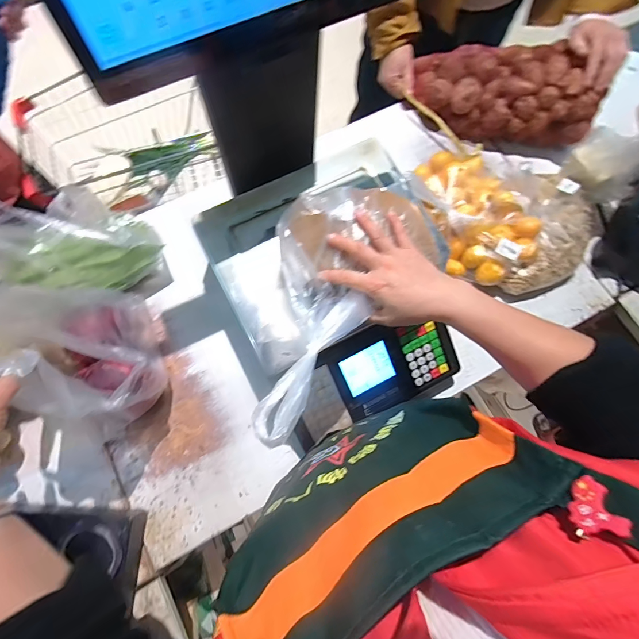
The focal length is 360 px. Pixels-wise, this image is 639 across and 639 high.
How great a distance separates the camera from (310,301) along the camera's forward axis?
1.377 feet

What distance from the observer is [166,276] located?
2.316 ft

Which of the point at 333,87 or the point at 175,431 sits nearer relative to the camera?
the point at 175,431

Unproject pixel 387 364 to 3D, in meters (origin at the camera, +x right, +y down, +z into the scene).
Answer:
(0.113, 0.075, 0.596)

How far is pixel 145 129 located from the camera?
43.08 inches

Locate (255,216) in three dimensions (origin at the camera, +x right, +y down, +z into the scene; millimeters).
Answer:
(-105, -167, 582)

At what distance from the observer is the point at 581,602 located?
0.521 feet

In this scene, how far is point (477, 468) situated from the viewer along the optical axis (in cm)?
26.6

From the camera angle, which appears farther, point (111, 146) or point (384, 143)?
point (111, 146)

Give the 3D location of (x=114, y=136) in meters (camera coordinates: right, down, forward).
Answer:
(-0.627, -0.556, 1.084)

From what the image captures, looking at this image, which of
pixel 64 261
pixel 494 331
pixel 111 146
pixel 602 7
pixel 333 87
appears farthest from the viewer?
pixel 333 87

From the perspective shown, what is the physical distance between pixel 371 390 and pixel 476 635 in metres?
0.411

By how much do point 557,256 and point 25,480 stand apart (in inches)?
40.95

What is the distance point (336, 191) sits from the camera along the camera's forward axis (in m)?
0.484

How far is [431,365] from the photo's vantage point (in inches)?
24.34

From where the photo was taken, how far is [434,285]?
399 millimetres

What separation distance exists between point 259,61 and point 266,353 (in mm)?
390

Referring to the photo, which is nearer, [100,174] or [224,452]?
[224,452]

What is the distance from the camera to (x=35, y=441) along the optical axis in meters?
0.611

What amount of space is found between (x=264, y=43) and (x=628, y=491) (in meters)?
0.562

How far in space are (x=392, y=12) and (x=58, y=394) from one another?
0.907 metres

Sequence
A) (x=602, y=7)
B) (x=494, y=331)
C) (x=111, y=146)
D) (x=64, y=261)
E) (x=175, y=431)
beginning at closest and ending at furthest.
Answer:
1. (x=494, y=331)
2. (x=64, y=261)
3. (x=175, y=431)
4. (x=602, y=7)
5. (x=111, y=146)

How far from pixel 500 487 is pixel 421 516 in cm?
5.7
